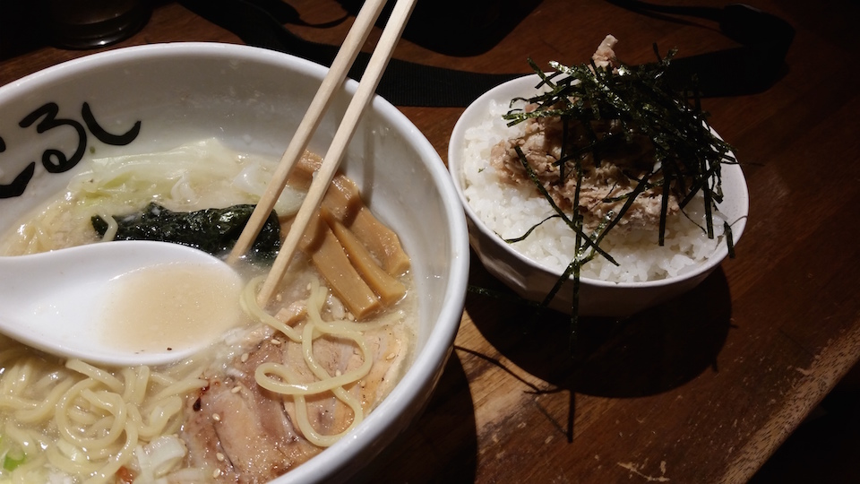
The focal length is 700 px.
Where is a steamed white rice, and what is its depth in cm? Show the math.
Location: (558, 237)
Edges: (463, 174), (692, 267)
Size in the image = √((692 - 463)² + (267 - 174)²) = 247 px
Actual size ≈ 9.7 cm
Depth = focal length · actual size / size in the image = 700 · 9.7 / 247 = 27.5 cm
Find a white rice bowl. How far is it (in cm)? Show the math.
Location: (558, 242)
Edges: (451, 172), (703, 277)
Size in the image = √((703 - 451)² + (277 - 172)²) = 273 px
Actual size ≈ 10.5 cm
Depth = focal length · actual size / size in the image = 700 · 10.5 / 273 = 26.9 cm
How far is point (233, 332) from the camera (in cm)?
22.3
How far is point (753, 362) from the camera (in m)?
0.261
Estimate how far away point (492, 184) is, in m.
0.284
